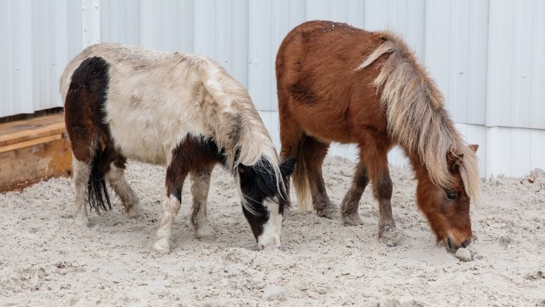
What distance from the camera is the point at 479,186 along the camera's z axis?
21.3 ft

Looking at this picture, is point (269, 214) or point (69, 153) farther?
point (69, 153)

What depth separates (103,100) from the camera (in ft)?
23.8

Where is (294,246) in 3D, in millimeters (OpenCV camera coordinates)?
(170, 720, 6934)

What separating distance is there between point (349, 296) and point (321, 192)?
2.32 meters

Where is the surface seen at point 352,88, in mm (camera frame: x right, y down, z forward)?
(633, -519, 7074)

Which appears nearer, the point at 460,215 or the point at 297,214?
the point at 460,215

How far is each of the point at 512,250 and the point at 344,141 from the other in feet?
5.36

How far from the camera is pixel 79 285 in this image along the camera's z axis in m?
5.96

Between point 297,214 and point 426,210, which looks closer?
point 426,210

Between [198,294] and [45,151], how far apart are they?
3488 mm

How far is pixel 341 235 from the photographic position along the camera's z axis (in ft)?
23.8

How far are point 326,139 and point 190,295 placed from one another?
7.85 ft

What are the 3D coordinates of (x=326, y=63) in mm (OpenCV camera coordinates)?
(453, -755, 7461)

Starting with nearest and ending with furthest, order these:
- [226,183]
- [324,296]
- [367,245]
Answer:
[324,296]
[367,245]
[226,183]

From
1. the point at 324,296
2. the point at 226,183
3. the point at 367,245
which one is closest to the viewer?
the point at 324,296

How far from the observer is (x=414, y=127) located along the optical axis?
655 centimetres

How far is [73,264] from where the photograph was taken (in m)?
6.36

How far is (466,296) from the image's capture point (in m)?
5.71

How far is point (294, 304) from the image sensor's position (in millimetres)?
5602

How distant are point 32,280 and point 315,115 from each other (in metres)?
2.74

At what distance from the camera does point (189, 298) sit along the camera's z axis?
5.66 meters

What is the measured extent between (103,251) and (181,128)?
1.13 m
